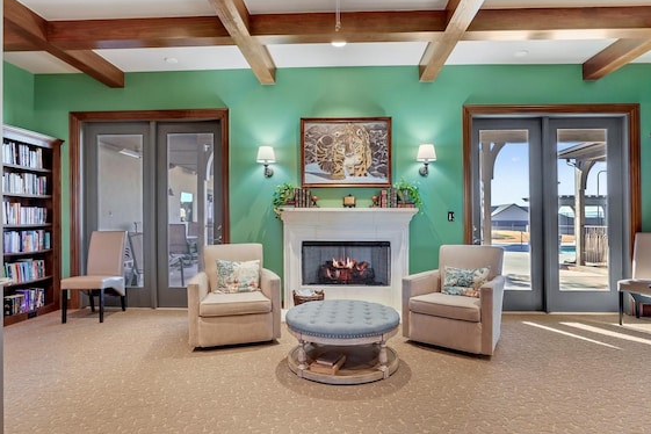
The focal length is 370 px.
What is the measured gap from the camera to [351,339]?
8.44 feet

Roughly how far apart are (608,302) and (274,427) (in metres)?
4.47

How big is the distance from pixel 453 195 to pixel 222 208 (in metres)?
2.90

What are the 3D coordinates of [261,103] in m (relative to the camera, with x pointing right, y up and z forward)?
(-0.80, 1.42, 4.60)

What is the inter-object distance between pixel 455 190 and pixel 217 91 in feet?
10.6

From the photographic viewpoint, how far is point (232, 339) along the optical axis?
3.23 meters

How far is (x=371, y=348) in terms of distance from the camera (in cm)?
313

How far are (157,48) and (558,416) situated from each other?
4.64 meters

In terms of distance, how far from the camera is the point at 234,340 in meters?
3.24

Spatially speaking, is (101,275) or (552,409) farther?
(101,275)

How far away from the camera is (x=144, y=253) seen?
480 cm

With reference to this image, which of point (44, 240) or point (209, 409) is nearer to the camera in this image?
point (209, 409)

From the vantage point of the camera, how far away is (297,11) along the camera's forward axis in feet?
10.8

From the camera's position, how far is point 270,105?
15.1 ft

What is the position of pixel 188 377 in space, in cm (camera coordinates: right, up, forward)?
(-101, -119, 271)

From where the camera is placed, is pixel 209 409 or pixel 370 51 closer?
pixel 209 409

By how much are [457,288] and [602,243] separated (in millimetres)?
2477

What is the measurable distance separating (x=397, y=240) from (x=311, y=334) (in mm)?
2091

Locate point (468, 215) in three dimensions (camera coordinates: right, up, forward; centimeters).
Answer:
(174, 2, 447)

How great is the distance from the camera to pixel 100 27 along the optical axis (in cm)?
342

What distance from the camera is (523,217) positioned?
459cm

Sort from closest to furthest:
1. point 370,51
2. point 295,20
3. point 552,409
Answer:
point 552,409 < point 295,20 < point 370,51

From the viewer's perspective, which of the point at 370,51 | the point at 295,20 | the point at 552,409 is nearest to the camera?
the point at 552,409
